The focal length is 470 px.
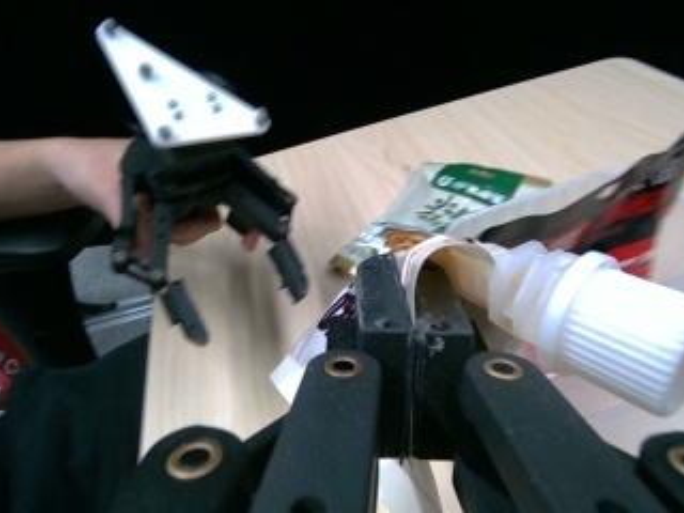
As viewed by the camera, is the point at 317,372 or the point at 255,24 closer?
the point at 317,372

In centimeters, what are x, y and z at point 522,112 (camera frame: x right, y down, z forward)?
(20.7, -16.6, 52.7)

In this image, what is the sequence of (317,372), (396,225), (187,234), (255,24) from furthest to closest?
(255,24) → (396,225) → (187,234) → (317,372)

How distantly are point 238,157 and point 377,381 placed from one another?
0.844 ft

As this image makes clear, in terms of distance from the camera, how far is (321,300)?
0.366m

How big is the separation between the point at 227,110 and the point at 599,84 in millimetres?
491

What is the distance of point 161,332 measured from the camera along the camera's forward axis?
370mm

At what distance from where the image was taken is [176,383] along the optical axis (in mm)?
330

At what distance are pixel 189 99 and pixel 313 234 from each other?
0.203 m

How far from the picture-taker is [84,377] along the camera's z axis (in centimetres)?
38.5

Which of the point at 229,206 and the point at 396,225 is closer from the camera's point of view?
the point at 229,206

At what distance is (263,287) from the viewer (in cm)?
38.8

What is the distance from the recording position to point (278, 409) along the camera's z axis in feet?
0.983

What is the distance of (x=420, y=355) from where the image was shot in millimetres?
77

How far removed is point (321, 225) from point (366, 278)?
343 mm

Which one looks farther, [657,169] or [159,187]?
[159,187]

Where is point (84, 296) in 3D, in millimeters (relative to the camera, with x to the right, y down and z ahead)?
(-761, 117, 1382)

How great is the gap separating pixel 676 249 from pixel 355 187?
287 mm

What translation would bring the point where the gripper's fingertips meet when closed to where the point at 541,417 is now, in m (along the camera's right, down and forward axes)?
(0.015, 0.014, -0.054)

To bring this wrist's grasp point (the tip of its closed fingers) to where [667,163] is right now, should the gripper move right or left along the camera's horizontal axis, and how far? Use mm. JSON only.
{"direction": "right", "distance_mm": 127}

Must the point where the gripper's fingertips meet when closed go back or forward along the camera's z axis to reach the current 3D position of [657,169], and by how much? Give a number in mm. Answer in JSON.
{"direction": "forward", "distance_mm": 83}

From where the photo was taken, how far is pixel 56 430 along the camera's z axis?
347mm

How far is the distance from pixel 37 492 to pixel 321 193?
0.332 meters

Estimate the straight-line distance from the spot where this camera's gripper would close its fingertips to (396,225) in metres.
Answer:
0.275

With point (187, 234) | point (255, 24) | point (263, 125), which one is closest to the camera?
point (263, 125)

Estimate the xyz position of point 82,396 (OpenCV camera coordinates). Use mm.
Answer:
(-206, 111, 371)

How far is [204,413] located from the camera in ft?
1.010
